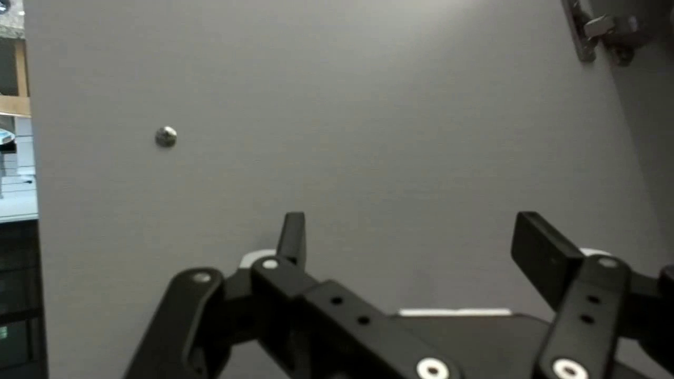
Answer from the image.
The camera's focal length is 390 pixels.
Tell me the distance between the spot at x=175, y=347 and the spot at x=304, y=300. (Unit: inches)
1.2 in
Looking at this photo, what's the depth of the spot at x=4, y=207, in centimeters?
354.8 cm
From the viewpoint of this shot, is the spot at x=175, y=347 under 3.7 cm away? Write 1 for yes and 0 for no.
0
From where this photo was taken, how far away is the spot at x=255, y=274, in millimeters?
110 mm
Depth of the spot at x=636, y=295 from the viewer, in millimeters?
111 mm
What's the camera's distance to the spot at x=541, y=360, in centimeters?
7.3 cm
